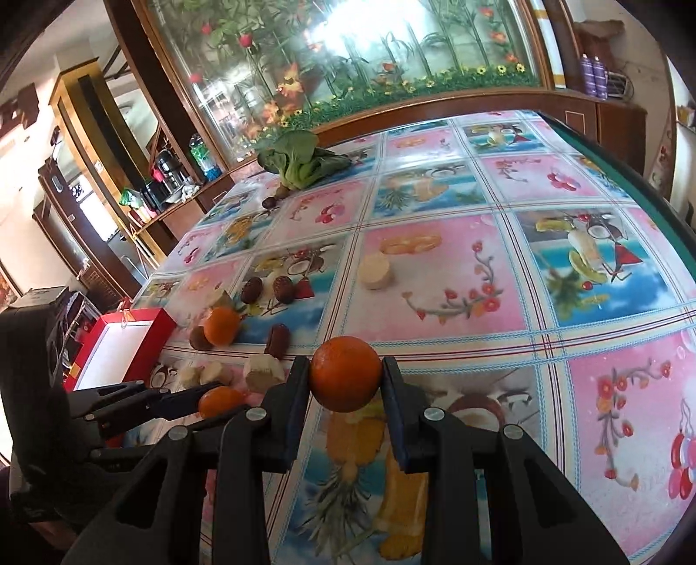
**Question:** What's the camera's distance to the point at (468, 267)?
**Answer:** Approx. 17 cm.

**Question:** i need the depth for the point at (168, 279)
**Answer:** Approx. 38 cm.

**Question:** Could you estimate how far the point at (115, 312) is from the camera?
**Answer:** Approx. 31 cm.

**Question:** Looking at this photo, what's the depth of the point at (348, 146)?
**Answer:** Approx. 47 cm.

**Question:** depth of the point at (414, 277)
**Answer:** Approx. 18 cm.

